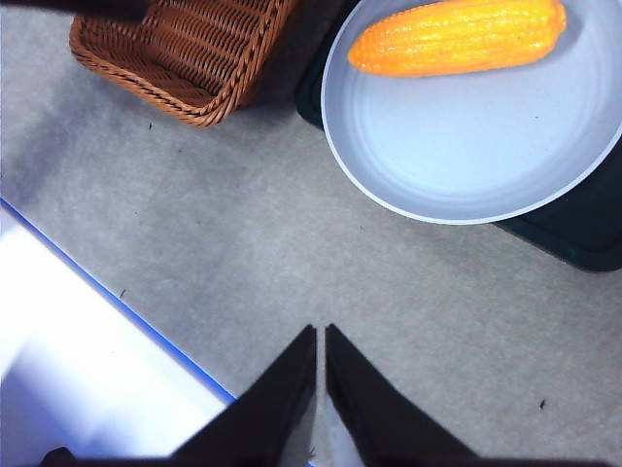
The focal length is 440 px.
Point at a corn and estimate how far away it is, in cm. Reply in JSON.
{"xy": [450, 36], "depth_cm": 28.5}
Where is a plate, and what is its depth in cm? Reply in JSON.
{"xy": [471, 148], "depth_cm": 30.7}
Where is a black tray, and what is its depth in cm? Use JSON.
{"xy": [577, 228], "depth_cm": 28.0}
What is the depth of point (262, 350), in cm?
34.7
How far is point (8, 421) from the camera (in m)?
0.431
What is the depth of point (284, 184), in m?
0.361
